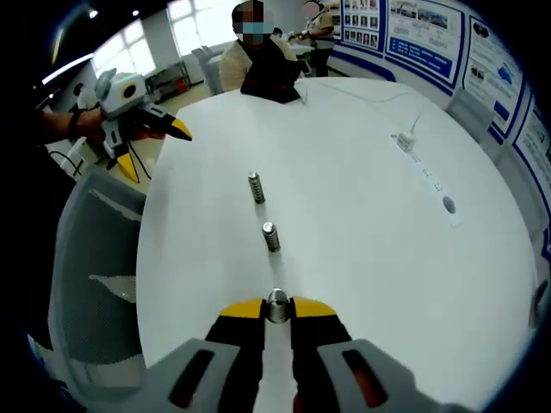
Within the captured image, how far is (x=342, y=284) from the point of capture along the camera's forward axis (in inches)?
7.96

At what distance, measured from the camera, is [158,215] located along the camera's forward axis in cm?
28.4

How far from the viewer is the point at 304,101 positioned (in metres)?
0.46

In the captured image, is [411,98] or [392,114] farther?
[411,98]

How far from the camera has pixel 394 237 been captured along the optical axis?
224 millimetres

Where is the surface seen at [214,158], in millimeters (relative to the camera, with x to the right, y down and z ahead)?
(-131, -113, 346)

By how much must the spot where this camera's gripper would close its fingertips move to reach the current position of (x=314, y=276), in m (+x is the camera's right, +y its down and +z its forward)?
(0.041, 0.016, 0.086)

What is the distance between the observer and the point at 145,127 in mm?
228

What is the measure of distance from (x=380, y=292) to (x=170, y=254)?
30.5cm

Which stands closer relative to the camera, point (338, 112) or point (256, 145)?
point (256, 145)

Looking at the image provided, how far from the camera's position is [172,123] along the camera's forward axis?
22.9 cm

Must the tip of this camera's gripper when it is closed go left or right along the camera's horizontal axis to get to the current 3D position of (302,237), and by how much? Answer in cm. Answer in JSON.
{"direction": "right", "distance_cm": 2.9}

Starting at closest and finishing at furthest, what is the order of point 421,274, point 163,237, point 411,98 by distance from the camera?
point 421,274 → point 163,237 → point 411,98

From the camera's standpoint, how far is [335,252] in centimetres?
22.5

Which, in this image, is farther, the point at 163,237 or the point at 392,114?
the point at 392,114

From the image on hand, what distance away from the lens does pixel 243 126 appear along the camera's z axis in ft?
1.33

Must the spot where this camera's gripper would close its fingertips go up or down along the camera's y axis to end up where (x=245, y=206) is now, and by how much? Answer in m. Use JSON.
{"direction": "up", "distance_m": 0.073}

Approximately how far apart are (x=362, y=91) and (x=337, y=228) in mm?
585

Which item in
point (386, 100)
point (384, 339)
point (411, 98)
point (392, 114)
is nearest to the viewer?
point (384, 339)

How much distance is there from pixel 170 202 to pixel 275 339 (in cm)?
28.5

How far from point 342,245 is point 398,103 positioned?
2.005 ft

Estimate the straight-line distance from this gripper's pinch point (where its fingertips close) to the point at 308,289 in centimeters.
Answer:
9.0

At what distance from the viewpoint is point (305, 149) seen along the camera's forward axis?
0.33m

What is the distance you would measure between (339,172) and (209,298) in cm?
28.1

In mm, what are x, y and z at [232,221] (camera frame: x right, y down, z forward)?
(-67, 12, 263)

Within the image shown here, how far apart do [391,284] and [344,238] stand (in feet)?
0.30

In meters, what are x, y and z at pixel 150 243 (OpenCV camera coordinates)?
(-0.221, 0.051, 0.254)
